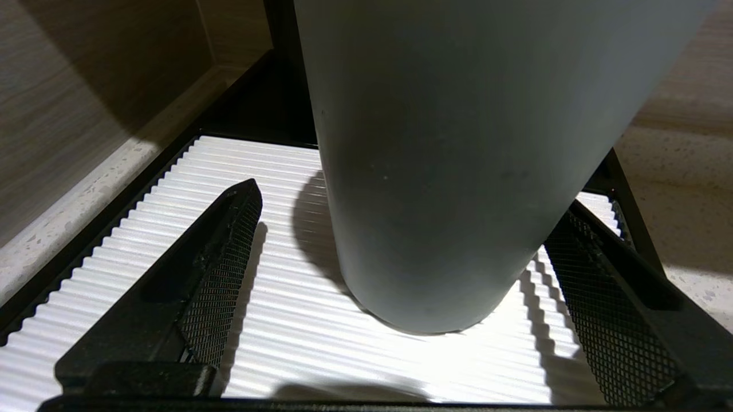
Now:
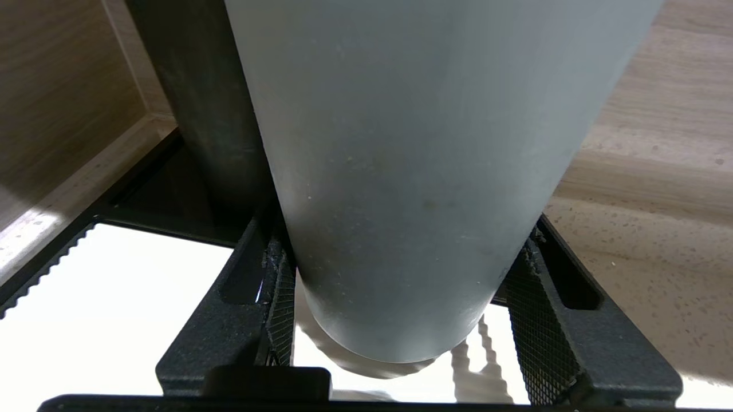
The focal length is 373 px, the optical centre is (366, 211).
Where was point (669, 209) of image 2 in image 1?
[723, 132]
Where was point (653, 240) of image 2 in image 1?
[705, 165]
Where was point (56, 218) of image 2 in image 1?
[151, 147]
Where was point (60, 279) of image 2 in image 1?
[180, 174]
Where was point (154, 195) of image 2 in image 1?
[245, 115]
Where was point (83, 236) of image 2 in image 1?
[192, 144]
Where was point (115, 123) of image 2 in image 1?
[190, 69]
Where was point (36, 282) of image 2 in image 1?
[162, 176]
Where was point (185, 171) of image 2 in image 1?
[267, 98]
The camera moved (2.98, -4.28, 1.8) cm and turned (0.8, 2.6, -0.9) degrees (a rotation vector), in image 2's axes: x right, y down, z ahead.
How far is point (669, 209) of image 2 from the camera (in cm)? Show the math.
Same point in image 1: (723, 132)
Lens distortion: small
Corrected for the turn = (723, 132) rotated by (-0.8, -2.6, 0.9) degrees = (692, 146)
Disparity in y = 146 − 209 = -63 px
Pixels from centre = 146 − 211 = -65 px
Depth = (focal length × move down − pixels from centre × move ahead) / disparity = (373 × (-4.28) − (-65) × 1.8) / (-63) = (-1596.44 − (-117)) / (-63) = -1479.44 / (-63) = 23.5 cm
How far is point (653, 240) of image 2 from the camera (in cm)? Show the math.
Same point in image 1: (705, 165)
Lens distortion: small
Corrected for the turn = (705, 165) rotated by (-0.8, -2.6, 0.9) degrees = (675, 177)
Disparity in y = 177 − 240 = -63 px
Pixels from centre = 177 − 211 = -34 px
Depth = (focal length × move down − pixels from centre × move ahead) / disparity = (373 × (-4.28) − (-34) × 1.8) / (-63) = (-1596.44 − (-61.2)) / (-63) = -1535.24 / (-63) = 24.4 cm
